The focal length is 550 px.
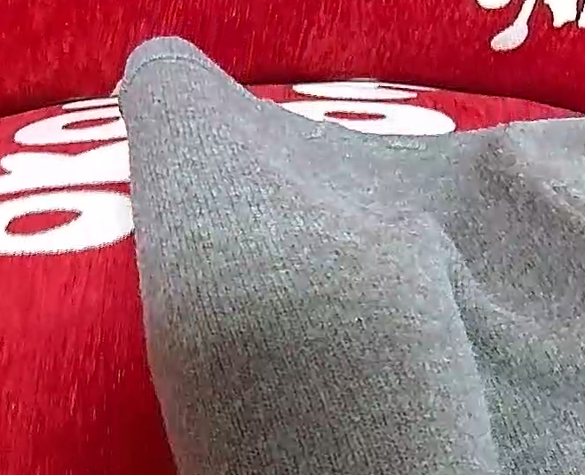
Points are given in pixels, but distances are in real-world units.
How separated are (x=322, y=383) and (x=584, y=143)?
0.159 m

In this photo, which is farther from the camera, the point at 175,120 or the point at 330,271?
the point at 175,120

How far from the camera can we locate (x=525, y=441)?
11.2 centimetres

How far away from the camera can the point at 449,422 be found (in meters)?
0.097

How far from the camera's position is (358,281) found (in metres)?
0.120

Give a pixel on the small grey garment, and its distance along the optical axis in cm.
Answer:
[368, 382], 10.0 cm

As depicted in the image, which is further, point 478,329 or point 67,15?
point 67,15

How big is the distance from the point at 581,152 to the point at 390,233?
0.339 ft

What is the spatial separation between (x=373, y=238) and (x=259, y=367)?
5.2 centimetres

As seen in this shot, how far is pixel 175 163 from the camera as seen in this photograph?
13.7cm

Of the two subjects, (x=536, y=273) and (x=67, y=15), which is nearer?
(x=536, y=273)

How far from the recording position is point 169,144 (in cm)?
14.3

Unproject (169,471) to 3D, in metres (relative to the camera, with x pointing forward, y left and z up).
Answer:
(0.173, 0.045, -0.078)

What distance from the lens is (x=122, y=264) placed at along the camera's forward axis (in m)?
0.257

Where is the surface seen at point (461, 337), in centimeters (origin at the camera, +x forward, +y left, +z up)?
(11.8, -3.8, -2.2)

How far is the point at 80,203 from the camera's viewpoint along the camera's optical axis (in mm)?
303

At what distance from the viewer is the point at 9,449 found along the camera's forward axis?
177mm

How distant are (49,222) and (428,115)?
28.7 centimetres
